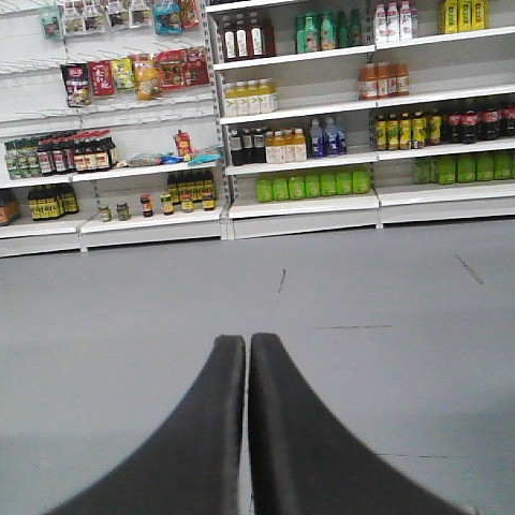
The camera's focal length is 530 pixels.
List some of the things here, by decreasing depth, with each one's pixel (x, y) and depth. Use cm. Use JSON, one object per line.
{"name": "red snack bag", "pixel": [101, 72], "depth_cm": 328.0}
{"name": "white shelf", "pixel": [241, 208], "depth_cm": 325.0}
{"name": "red snack bag", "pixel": [195, 69], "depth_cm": 323.0}
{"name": "red snack bag", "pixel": [170, 63], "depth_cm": 322.9}
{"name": "white shelf", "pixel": [199, 216], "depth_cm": 321.9}
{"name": "white shelf", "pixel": [124, 172], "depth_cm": 315.7}
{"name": "green bottle", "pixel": [466, 163], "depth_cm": 310.7}
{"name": "green bottle", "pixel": [484, 160], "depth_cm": 308.7}
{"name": "green bottle", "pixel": [354, 30], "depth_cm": 304.6}
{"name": "green bottle", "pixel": [342, 27], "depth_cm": 300.6}
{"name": "white shelf", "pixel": [365, 157], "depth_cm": 300.6}
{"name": "white shelf", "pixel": [354, 105], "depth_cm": 296.0}
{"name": "green bottle", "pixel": [311, 34], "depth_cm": 284.3}
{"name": "green bottle", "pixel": [328, 29], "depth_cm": 283.8}

